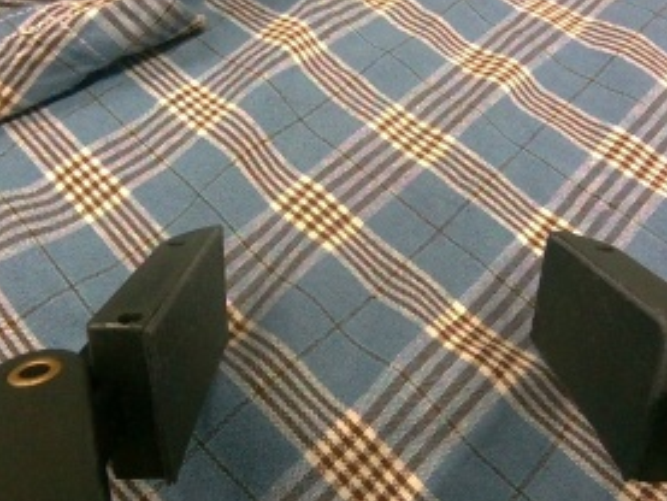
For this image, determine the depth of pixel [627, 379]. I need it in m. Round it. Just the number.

0.09

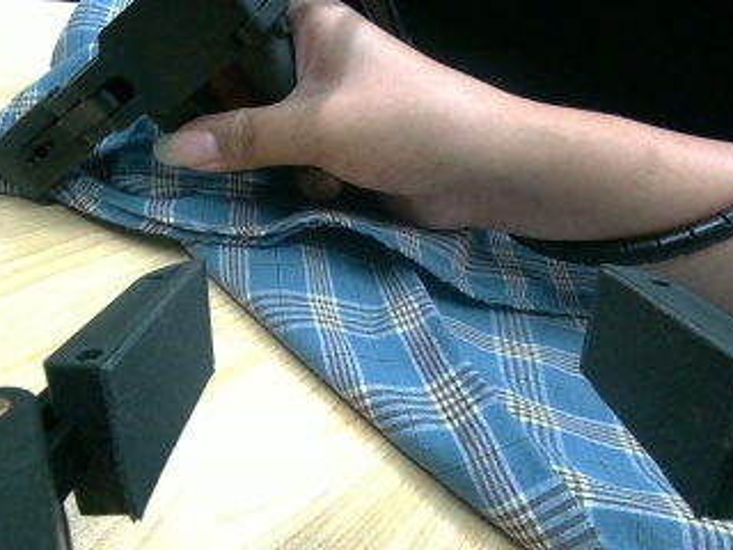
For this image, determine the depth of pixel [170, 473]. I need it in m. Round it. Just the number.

0.13

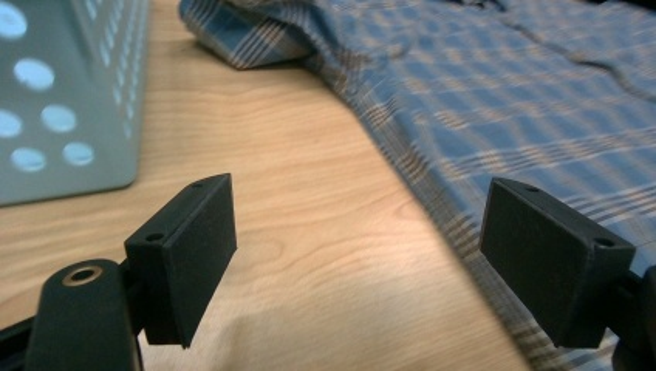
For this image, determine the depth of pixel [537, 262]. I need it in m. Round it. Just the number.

0.08

